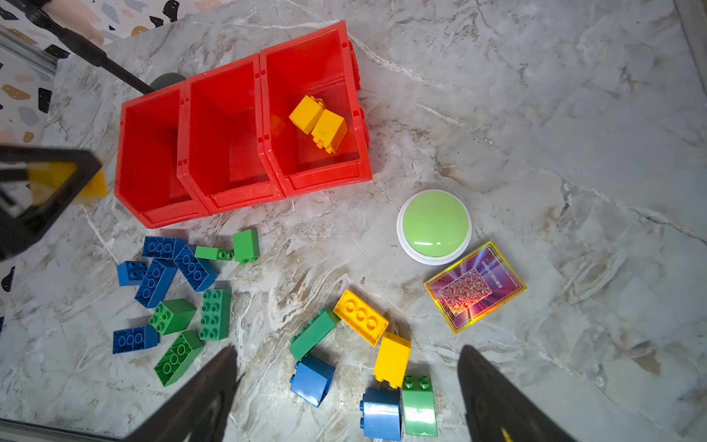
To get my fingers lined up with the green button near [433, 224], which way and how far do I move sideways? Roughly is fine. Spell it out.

right ten centimetres

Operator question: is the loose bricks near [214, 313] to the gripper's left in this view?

yes

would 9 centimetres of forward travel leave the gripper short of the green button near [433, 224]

yes

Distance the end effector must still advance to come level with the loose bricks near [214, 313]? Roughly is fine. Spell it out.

nineteen centimetres

